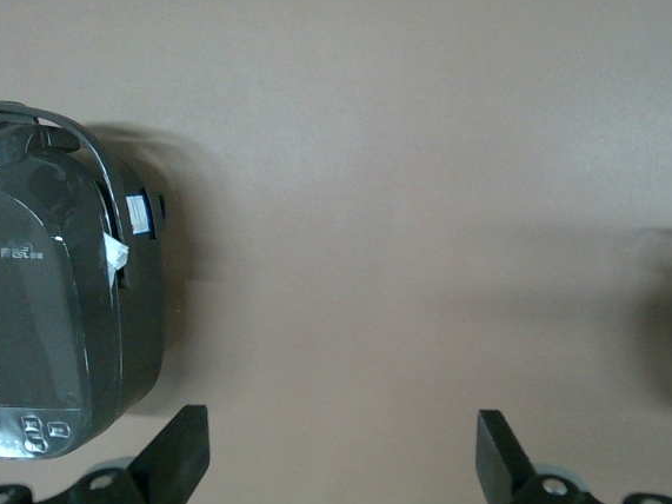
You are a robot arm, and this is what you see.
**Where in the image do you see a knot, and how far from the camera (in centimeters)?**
Not in frame.

